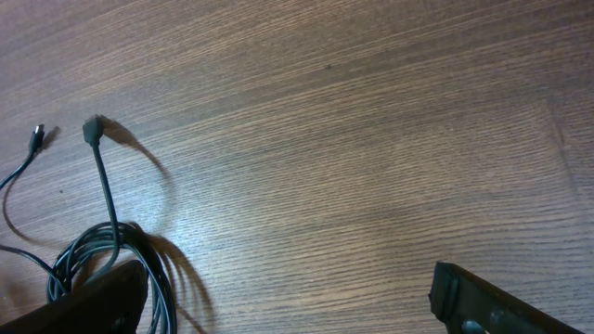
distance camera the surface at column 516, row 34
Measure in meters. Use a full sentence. The depth of the surface at column 516, row 34 is 0.193 meters.
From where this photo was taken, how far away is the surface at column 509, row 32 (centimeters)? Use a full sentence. The distance between the lens and the surface at column 509, row 32 is 19.5 centimeters.
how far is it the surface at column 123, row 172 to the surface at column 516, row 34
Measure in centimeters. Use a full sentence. The surface at column 123, row 172 and the surface at column 516, row 34 sit about 30.4 centimeters from each other.
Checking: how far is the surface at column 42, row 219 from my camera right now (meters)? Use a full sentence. The distance from the camera to the surface at column 42, row 219 is 0.259 meters.
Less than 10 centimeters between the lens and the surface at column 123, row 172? Nope.
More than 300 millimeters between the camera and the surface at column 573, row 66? Nope.
